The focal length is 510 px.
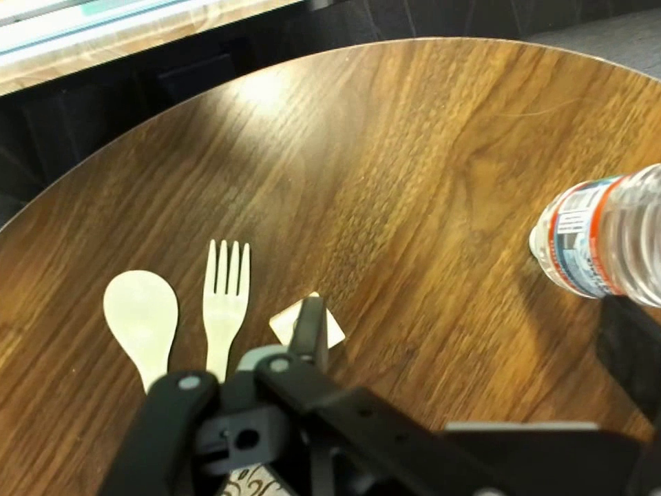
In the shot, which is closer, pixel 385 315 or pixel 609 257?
pixel 609 257

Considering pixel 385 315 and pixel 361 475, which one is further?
pixel 385 315

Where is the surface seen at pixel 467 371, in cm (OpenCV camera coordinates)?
(8.5, 7.7, 30.8)

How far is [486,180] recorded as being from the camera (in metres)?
0.308

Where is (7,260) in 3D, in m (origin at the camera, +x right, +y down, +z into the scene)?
(-0.172, 0.007, 0.285)

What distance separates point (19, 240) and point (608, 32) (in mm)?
1256

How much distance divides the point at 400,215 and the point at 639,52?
110.1 cm

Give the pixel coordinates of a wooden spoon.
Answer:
(142, 310)

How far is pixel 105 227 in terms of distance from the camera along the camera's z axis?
0.290 metres

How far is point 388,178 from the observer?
0.303 metres

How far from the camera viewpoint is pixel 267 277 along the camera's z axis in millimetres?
297

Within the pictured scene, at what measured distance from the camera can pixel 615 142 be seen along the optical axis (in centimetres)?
31.4

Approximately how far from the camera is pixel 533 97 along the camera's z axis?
1.012 ft

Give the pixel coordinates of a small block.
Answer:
(332,331)

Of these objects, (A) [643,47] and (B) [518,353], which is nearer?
(B) [518,353]

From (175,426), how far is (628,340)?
0.118m

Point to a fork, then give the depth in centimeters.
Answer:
(226, 297), 29.1 centimeters

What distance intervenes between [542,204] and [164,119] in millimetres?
232

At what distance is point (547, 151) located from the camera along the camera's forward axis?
12.21 inches

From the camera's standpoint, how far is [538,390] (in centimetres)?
31.2
